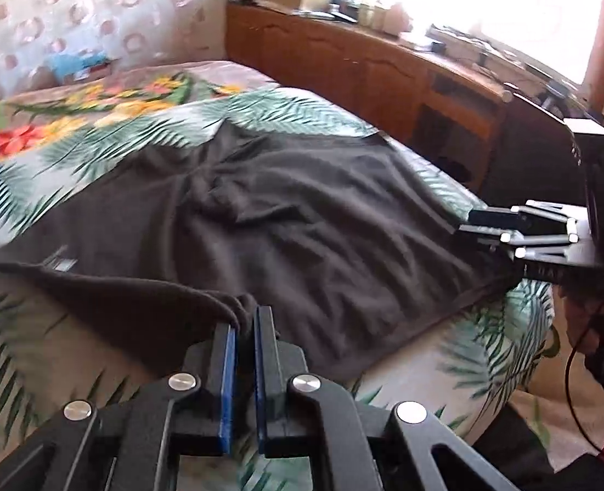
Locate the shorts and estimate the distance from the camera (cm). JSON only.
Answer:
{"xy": [254, 217], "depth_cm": 25.9}

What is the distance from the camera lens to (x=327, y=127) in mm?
435

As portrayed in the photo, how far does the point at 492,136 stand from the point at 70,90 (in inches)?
57.40

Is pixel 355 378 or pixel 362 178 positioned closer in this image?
pixel 355 378

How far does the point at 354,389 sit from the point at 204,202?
0.17m

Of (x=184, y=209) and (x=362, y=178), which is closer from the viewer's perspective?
(x=184, y=209)

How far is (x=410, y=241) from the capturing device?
0.27m

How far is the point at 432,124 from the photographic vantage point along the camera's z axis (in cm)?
138.8

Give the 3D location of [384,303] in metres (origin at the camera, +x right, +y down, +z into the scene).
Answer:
(0.058, 0.039, 0.229)

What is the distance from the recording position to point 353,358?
0.651ft

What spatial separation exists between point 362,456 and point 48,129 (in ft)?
3.90

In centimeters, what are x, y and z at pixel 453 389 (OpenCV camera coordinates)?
(10.5, 9.5, 19.9)

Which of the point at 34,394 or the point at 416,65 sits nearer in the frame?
the point at 34,394

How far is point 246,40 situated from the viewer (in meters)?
1.81

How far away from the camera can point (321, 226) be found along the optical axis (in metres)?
0.27

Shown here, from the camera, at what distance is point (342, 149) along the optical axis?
0.38 metres

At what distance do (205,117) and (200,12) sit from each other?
74.25 inches

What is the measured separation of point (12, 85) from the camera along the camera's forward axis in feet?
3.98
